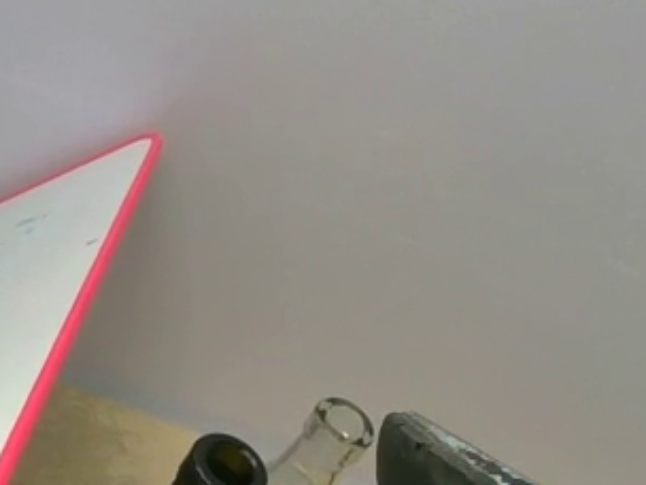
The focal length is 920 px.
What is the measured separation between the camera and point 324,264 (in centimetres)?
64.3

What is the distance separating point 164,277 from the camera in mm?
651

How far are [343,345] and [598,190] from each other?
0.201m

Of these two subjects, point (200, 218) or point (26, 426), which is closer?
point (26, 426)

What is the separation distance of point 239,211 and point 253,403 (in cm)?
17.4

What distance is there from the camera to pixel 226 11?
0.547m

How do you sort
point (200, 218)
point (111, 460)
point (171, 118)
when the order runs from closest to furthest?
point (171, 118) < point (200, 218) < point (111, 460)

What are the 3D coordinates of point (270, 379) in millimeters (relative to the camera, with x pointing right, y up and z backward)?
(-42, -105, -701)

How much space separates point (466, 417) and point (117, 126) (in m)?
0.342

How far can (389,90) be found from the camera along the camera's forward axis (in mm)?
573

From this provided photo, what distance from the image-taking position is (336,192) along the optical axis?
24.07 inches

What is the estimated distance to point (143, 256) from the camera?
0.643 m

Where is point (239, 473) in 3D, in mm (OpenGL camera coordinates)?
(-30, -81, -320)

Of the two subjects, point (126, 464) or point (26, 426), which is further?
point (126, 464)

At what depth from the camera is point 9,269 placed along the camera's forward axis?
0.473 metres

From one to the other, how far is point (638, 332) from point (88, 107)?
40.1cm

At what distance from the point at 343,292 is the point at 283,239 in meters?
0.060

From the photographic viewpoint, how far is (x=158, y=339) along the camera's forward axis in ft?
2.243

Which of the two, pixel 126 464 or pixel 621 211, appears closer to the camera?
pixel 621 211

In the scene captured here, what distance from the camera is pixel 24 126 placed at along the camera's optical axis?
0.589 meters

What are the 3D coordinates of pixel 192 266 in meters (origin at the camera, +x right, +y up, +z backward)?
(-0.094, -0.017, -0.646)

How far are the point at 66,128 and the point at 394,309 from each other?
25.9 cm

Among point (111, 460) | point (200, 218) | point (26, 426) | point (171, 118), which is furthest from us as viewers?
point (111, 460)
